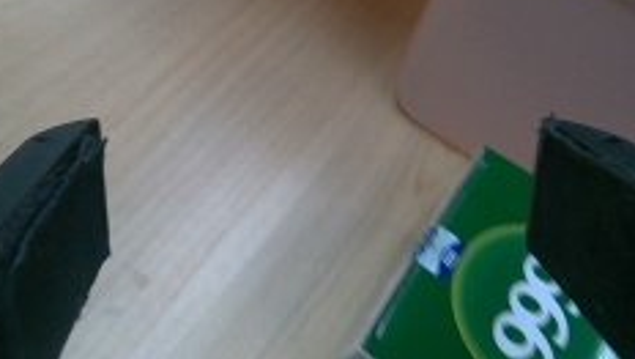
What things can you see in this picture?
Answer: A green box with white lettering, a pinkish object with a rounded corner, a wooden surface and two dark gripper fingers.
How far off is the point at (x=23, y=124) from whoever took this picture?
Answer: 278 mm
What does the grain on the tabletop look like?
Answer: It has pale, streaky wood grain running diagonally.
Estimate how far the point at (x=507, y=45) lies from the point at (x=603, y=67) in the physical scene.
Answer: 39 mm
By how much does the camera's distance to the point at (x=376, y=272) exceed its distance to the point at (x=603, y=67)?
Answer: 49 mm
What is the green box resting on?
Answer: A light wooden surface
